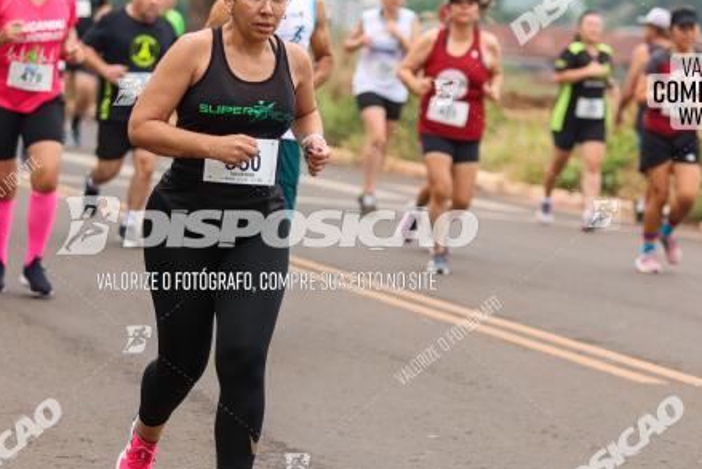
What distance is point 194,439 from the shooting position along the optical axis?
8254 mm

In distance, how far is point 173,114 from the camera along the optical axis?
6832 millimetres

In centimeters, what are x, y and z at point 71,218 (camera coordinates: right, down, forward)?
(-237, -14, 1645)

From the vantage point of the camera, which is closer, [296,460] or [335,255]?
[296,460]

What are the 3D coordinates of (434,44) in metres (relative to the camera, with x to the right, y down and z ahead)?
(0.61, -1.40, 14.46)

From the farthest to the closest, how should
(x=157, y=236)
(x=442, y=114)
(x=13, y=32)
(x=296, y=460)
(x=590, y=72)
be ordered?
(x=590, y=72) → (x=442, y=114) → (x=13, y=32) → (x=296, y=460) → (x=157, y=236)

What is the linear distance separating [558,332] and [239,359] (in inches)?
222

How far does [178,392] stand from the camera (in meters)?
6.81

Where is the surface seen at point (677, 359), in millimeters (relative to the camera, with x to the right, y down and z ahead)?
(1851, 709, 11146)

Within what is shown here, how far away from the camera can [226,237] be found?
6553 millimetres

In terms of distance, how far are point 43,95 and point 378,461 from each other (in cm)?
482

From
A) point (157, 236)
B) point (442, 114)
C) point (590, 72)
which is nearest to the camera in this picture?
point (157, 236)

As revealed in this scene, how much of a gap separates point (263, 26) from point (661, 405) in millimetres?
3793

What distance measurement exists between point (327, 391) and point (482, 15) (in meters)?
6.40

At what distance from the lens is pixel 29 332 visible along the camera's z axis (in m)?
10.7

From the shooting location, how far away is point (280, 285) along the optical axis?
663 centimetres

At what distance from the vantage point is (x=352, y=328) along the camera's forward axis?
1156cm

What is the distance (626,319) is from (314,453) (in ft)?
16.3

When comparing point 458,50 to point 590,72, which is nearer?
point 458,50

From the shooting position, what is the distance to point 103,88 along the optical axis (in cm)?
1481

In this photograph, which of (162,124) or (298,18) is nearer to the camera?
(162,124)

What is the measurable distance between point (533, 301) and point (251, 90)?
22.3ft

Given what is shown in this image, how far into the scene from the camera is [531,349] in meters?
11.1
